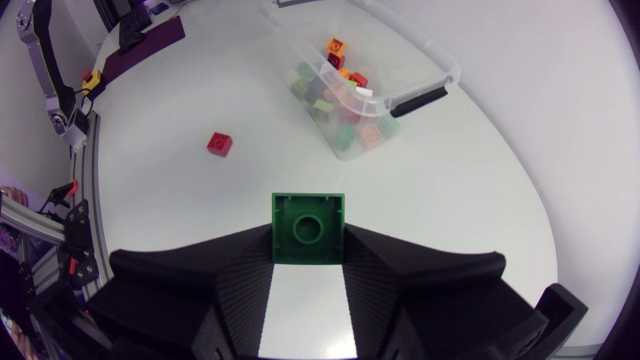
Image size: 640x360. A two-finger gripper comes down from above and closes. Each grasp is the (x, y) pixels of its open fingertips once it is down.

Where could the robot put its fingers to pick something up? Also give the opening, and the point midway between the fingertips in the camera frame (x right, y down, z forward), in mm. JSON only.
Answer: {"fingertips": [[213, 161], [226, 133]], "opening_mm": 57, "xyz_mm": [-157, -37, 369]}

